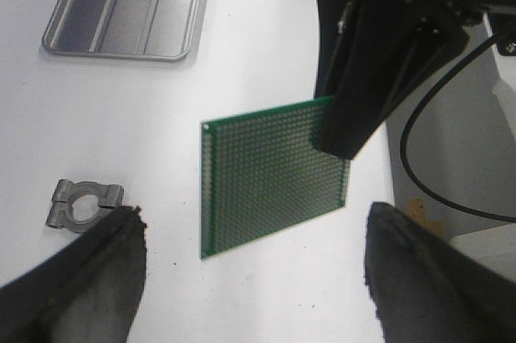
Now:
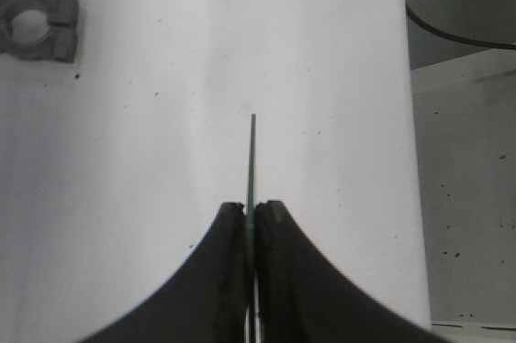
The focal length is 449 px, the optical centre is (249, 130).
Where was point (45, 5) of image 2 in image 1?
[98, 192]
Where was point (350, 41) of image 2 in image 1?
[340, 221]
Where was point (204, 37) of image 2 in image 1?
hidden
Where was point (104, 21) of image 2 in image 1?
[141, 203]
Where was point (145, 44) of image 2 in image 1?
[170, 222]
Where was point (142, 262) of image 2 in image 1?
out of view
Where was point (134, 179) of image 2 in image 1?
[146, 341]
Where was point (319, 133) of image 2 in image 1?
[310, 305]
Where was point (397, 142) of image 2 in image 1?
hidden
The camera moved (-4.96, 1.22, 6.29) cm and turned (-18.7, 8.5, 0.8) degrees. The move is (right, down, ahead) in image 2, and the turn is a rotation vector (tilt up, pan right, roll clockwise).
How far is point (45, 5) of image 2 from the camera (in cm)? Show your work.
Match in image 1: (98, 192)
Lens distortion: small
Without the rotation = (98, 192) rotated by (18.7, -8.5, -0.8) degrees = (17, 46)
Parallax in y = 46 - 5 = 41 px
Pixels from centre = 46 - 130 = -84 px
Depth = (focal length · move down - pixels from centre · move ahead) / parallax = (449 · 1.22 - (-84) · 6.29) / 41 = (547.78 - (-528.36)) / 41 = 1076.14 / 41 = 26.2 cm
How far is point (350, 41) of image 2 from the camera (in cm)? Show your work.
Match in image 1: (340, 221)
Lens distortion: small
Without the rotation = (340, 221) rotated by (18.7, -8.5, -0.8) degrees = (271, 72)
Parallax in x = 271 - 350 = -79 px
Pixels from centre = 271 - 249 = 22 px
Depth = (focal length · move right - pixels from centre · move ahead) / parallax = (449 · (-4.96) - 22 · 6.29) / (-79) = (-2227.04 - 138.38) / (-79) = -2365.42 / (-79) = 29.9 cm
